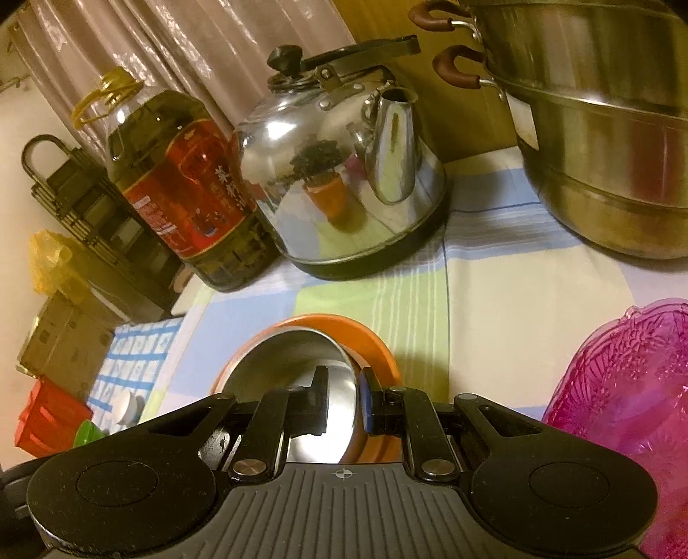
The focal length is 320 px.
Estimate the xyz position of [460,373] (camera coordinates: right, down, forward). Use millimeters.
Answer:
(92, 60, 230)

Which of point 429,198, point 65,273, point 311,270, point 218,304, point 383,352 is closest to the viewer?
point 383,352

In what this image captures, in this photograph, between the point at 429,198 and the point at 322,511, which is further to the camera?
the point at 429,198

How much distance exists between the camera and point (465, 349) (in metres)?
0.241

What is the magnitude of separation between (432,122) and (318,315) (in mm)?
315

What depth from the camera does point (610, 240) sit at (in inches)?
7.63

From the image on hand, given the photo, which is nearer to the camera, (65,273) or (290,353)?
(290,353)

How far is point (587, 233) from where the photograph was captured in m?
0.215

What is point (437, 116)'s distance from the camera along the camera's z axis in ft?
1.200

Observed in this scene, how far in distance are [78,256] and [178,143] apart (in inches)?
68.32

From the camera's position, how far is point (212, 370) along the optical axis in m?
0.363

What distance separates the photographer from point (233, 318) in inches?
16.14

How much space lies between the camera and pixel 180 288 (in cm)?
181.9

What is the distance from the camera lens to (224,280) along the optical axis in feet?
1.421

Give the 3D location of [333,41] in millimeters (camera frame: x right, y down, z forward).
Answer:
(-25, -979, 955)

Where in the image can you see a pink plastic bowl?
[628, 413]

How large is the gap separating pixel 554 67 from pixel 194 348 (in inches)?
19.39

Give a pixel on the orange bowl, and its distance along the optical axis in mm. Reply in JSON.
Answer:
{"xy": [370, 340], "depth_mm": 181}

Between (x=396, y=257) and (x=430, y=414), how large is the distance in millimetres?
262
